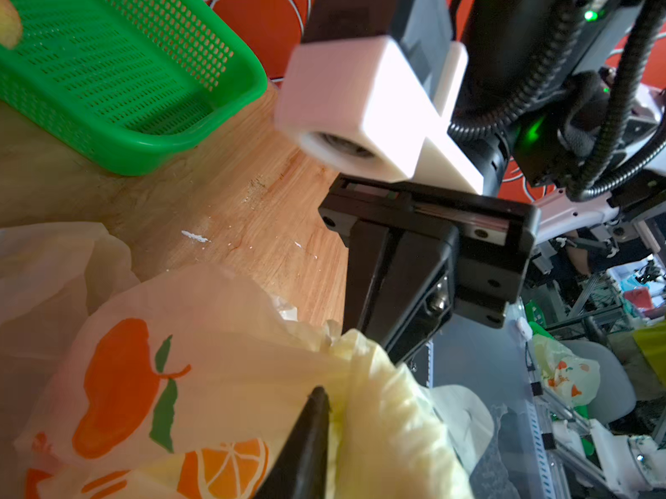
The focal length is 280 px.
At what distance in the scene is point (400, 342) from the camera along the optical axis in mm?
138

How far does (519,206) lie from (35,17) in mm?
537

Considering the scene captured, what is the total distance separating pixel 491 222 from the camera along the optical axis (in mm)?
116

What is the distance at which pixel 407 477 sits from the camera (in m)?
0.062

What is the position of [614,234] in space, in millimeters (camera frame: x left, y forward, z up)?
(-376, 342, 19)

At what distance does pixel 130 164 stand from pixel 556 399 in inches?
38.59

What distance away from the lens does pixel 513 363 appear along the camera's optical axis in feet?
2.220

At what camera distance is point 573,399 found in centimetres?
87.6

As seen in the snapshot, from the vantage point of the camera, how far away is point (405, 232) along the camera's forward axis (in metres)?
0.124

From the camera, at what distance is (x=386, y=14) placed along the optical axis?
6.2 cm

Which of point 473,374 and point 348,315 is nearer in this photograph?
point 348,315

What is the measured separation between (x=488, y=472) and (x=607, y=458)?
1.637 feet

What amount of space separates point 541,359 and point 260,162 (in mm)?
1112

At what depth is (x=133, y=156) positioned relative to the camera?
293mm

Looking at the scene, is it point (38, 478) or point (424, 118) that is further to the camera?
point (38, 478)

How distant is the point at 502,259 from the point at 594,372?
121.1cm

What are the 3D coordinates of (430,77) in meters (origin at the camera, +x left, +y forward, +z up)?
(-0.027, 0.075, 0.045)

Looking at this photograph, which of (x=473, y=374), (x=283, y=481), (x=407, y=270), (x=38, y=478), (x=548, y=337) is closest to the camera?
(x=283, y=481)

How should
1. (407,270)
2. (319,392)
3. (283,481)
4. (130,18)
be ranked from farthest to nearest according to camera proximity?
1. (130,18)
2. (407,270)
3. (319,392)
4. (283,481)

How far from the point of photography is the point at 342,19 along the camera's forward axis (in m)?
0.068

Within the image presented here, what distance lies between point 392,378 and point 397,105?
69 millimetres

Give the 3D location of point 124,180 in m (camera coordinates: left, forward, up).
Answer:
(0.227, 0.334, 0.072)

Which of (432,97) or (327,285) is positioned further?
(327,285)
